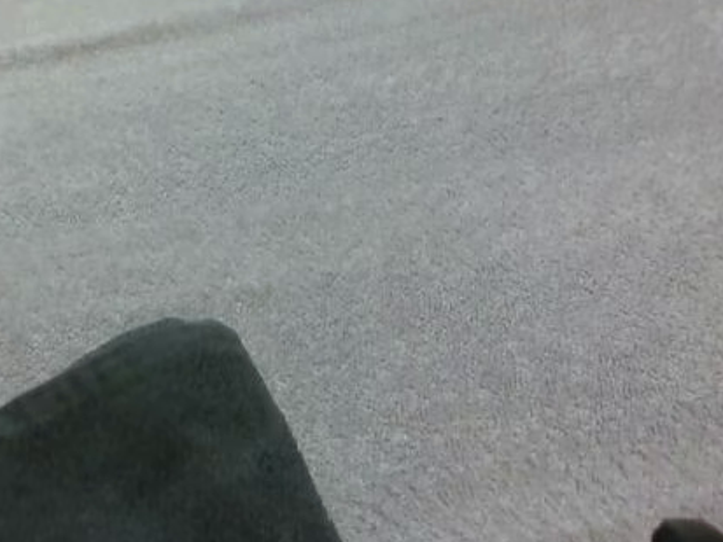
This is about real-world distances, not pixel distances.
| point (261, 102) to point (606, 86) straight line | 136 millimeters |
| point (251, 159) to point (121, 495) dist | 149 millimeters |
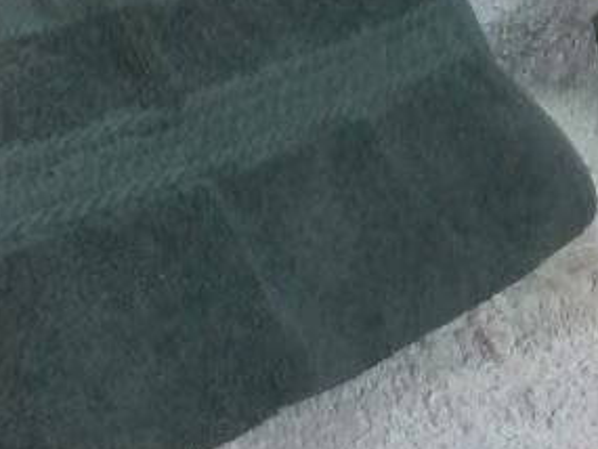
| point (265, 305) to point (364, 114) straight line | 77 millimeters |
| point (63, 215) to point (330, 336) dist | 86 millimeters |
